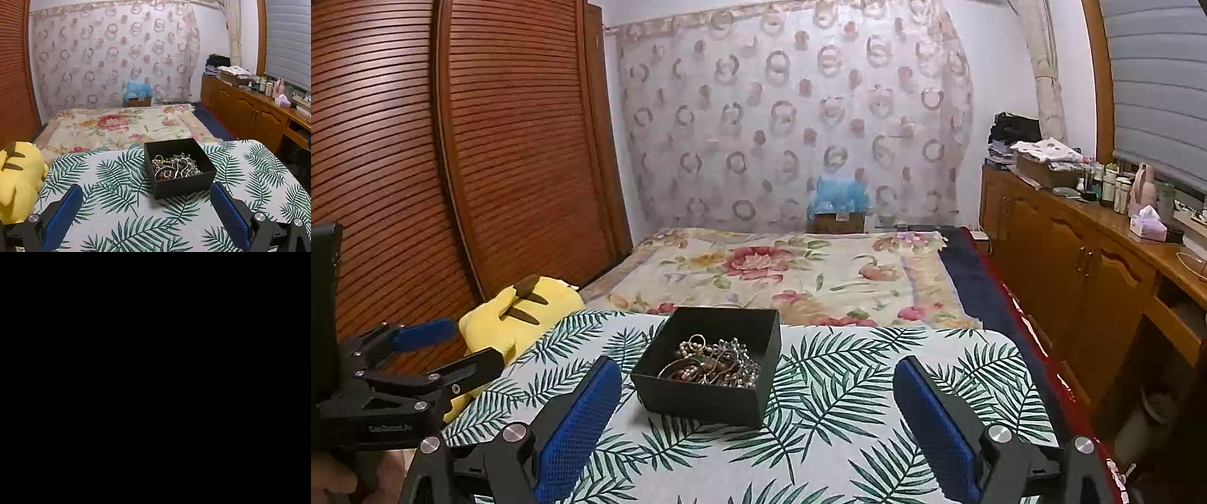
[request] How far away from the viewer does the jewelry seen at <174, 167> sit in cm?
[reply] roughly 35.0 cm
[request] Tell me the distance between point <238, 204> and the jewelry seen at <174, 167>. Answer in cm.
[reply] roughly 27.8 cm
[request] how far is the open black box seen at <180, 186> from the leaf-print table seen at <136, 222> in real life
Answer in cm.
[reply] roughly 10.7 cm
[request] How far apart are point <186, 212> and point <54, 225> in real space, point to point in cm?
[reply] roughly 26.2 cm
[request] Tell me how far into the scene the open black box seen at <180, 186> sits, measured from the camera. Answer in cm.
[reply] roughly 28.5 cm
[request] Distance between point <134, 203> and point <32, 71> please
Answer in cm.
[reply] roughly 226.3 cm
